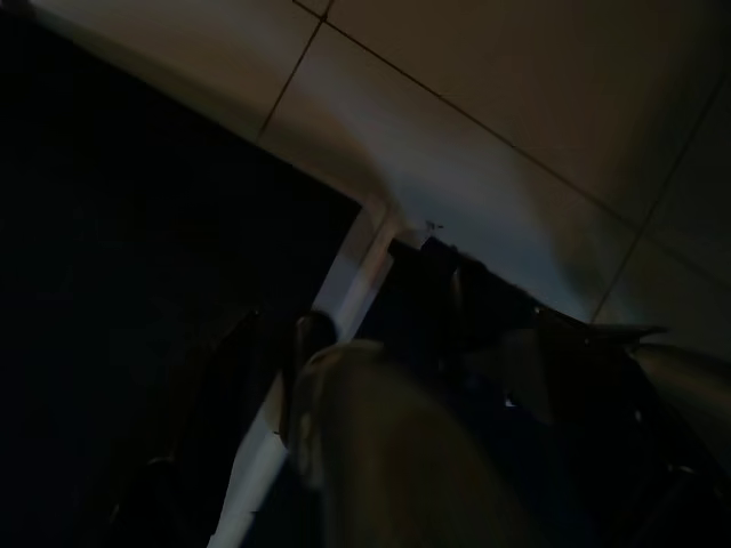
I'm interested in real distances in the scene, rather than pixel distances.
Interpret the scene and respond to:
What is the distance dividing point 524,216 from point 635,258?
0.211 m

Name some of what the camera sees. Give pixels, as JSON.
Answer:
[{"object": "black mat", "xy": [137, 285]}]

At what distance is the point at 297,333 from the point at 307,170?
0.193 metres

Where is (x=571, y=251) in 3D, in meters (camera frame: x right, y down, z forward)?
(0.283, -0.030, 0.659)

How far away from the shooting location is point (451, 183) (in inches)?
23.30

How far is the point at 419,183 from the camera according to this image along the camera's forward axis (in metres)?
0.580

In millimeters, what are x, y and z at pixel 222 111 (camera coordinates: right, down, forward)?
(-171, -186, 537)

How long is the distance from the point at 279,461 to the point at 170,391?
54.3cm

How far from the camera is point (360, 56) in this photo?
1.842ft

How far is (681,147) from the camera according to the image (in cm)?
72.4

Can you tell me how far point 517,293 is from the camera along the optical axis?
2.096ft

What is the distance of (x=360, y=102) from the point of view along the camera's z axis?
0.560 meters

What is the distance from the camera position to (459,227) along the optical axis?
59.9cm

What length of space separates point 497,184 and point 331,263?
241 millimetres

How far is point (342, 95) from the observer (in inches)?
21.93
